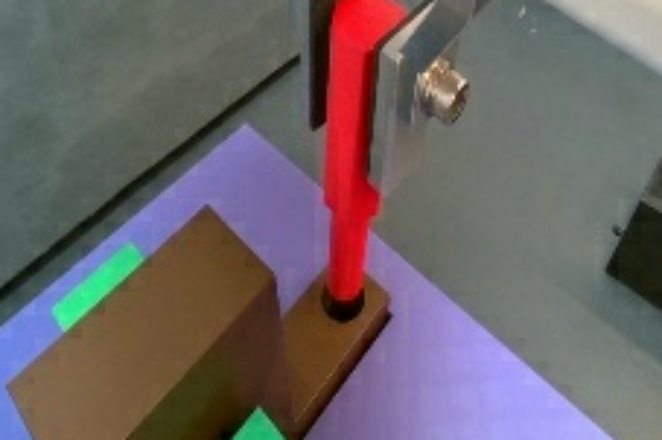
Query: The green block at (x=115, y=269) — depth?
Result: 15.5 centimetres
